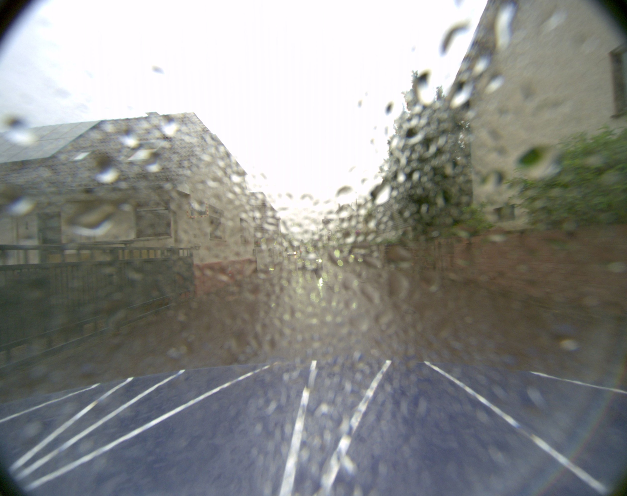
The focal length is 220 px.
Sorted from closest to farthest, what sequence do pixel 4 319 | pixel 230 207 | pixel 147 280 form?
pixel 4 319 < pixel 147 280 < pixel 230 207

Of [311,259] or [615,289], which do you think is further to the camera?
[311,259]

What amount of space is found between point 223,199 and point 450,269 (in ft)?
31.5

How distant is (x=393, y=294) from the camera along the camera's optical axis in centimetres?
693

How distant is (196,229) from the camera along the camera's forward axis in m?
7.51

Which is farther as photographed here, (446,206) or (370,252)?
(370,252)

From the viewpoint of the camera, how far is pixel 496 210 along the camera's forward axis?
696 cm

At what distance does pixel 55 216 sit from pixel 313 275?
11.1 meters

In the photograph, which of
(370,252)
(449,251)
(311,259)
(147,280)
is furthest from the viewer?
(370,252)

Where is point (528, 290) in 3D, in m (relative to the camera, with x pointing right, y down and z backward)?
(4.56, 0.85, -4.69)

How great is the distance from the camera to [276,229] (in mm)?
26762

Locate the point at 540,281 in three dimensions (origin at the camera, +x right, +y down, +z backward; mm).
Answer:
(4571, 633, -4468)

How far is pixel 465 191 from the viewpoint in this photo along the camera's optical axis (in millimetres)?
8388

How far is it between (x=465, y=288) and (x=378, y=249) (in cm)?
870

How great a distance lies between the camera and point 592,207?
3.48 m

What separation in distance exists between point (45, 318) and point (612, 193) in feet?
28.3

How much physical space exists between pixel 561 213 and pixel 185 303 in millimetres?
9027

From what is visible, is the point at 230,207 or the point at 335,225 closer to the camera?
the point at 230,207

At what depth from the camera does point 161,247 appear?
23.8ft

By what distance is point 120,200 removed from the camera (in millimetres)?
6940

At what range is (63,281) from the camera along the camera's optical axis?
11.5 feet

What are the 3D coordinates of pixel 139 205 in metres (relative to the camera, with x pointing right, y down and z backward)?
(-5.76, -1.46, -7.24)

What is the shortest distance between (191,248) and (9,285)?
431cm
